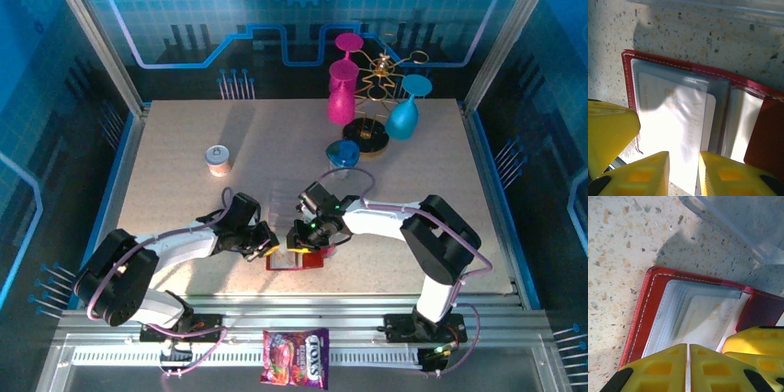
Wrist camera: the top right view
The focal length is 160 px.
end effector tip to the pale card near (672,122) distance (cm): 2.3
